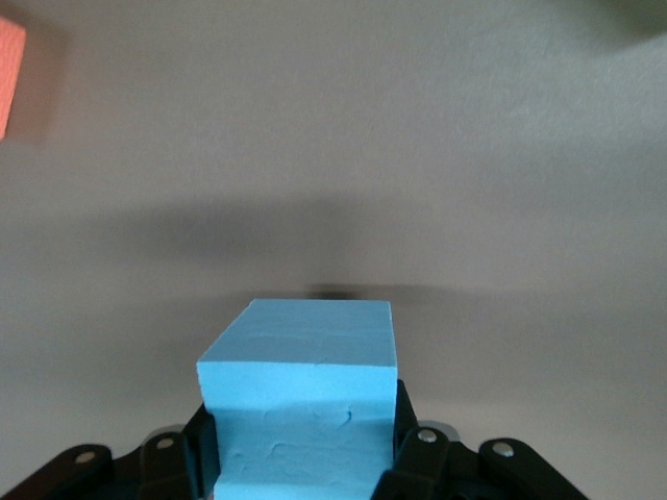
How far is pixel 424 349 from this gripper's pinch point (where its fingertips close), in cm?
7.3

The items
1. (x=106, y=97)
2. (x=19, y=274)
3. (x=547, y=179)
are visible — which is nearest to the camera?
(x=547, y=179)

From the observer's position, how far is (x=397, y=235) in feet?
0.65

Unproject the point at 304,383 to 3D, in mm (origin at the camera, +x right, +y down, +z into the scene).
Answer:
(-9, 40, 121)

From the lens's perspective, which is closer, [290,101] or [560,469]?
[290,101]

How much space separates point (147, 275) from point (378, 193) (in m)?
0.13

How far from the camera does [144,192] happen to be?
0.21 meters

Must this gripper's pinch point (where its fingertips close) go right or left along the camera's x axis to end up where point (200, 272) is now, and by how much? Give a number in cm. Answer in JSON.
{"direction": "left", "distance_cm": 6.2}

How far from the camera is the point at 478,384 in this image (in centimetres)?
20.9

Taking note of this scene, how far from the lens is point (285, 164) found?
7.76 inches

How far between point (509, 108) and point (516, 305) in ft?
0.30

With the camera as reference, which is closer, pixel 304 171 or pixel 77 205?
pixel 304 171

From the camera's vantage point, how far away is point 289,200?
20.1cm

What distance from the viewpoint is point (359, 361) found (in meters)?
0.12

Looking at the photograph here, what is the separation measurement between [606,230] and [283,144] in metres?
0.15

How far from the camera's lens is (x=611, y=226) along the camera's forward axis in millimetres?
182

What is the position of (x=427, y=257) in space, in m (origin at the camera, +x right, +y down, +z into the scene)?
(0.045, 0.003, 0.198)

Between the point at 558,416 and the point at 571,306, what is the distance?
0.06 meters

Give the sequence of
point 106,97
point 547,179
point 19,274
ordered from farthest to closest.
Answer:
point 19,274 → point 106,97 → point 547,179

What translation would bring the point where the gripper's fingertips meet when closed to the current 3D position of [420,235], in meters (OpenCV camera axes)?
(0.052, -0.067, 0.032)

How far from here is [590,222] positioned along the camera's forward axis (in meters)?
0.18

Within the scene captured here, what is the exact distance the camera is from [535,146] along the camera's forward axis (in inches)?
7.07

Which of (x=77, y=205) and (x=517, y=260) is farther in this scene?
(x=77, y=205)

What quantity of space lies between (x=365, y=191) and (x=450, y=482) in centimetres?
12.9

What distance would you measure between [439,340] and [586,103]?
0.13 metres

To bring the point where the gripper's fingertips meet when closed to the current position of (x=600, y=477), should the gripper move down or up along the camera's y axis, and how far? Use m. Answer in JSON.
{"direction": "down", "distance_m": 0.060}

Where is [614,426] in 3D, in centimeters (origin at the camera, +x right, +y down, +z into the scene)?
(14.2, 8.9, 20.4)
